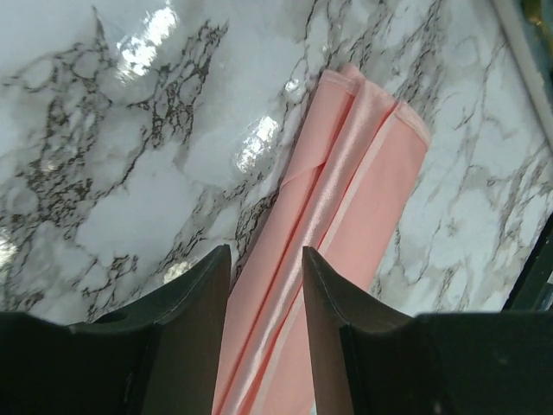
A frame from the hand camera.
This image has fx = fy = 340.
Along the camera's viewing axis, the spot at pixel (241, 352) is 0.194 m out.
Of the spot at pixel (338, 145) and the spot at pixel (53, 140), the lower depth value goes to the spot at pixel (53, 140).
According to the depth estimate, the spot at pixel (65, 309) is 0.155 m from the camera.
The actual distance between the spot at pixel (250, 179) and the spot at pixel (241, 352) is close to 0.099 m.
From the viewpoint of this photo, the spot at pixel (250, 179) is 0.188 m away.
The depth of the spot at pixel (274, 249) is 0.188 m.
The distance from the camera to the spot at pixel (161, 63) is 0.156 m.
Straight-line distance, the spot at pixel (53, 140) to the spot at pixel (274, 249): 0.116 m.
